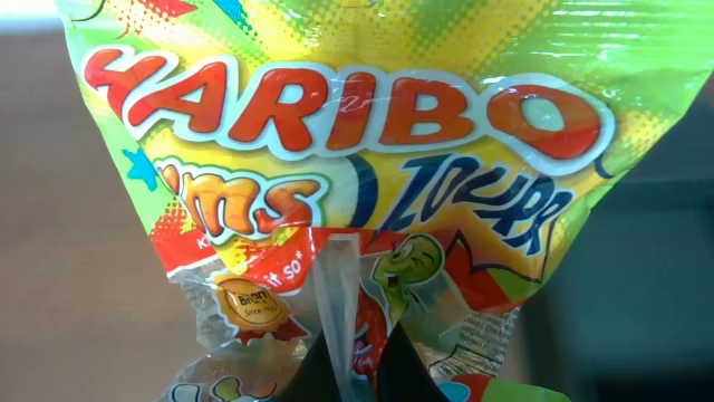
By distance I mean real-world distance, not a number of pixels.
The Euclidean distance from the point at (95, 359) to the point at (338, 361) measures 343 mm.
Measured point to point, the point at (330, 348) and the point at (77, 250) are 370 mm apart.
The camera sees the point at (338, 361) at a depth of 68 mm.
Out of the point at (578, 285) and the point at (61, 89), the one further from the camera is the point at (61, 89).
